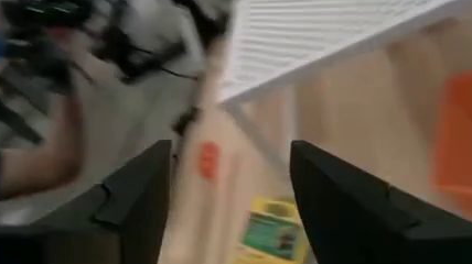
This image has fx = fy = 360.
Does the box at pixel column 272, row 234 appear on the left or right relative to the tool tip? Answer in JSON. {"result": "right"}
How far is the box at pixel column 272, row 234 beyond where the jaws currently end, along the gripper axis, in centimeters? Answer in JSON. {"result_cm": 18.4}
